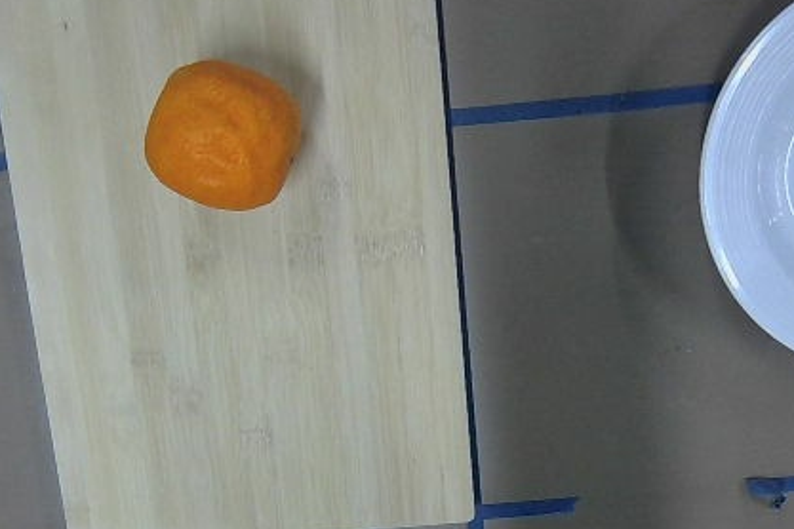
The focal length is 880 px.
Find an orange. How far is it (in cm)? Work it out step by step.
Pixel: (221, 141)
Opposite edges: (154, 107), (290, 162)
Span in the image = sqrt((290 - 154)^2 + (162 - 107)^2) = 147 px
Physical span ≈ 6.8 cm
Depth = focal length * physical span / span in the image = 880 * 6.8 / 147 = 40.7 cm
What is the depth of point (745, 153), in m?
0.472
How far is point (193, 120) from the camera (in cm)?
41.3
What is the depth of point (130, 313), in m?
0.501
